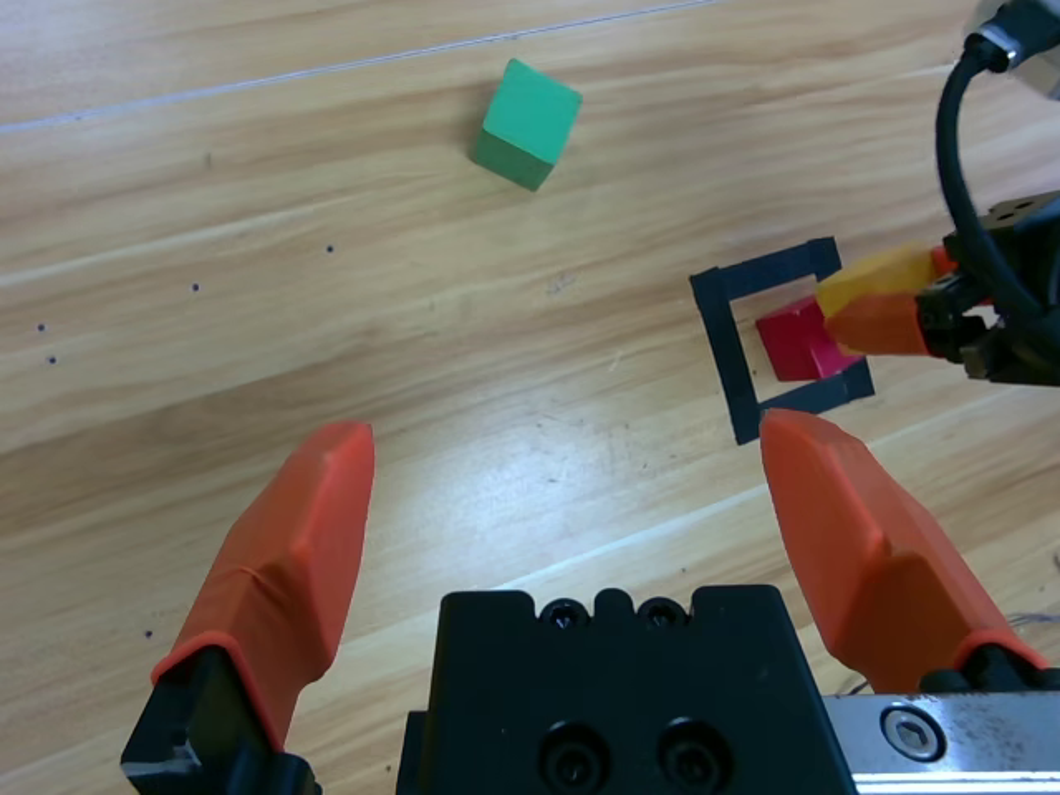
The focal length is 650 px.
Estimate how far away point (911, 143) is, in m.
0.414
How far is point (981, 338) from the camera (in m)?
0.254
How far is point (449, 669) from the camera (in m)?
0.072
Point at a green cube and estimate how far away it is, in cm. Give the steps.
Location: (532, 115)
Endpoints: (505, 177), (548, 78)
Size in pixels = sqrt((548 - 505)^2 + (177 - 78)^2) = 108 px
Physical size: about 5.3 cm
Distance = focal length * physical size / size in pixels = 650 * 5.3 / 108 = 31.9 cm
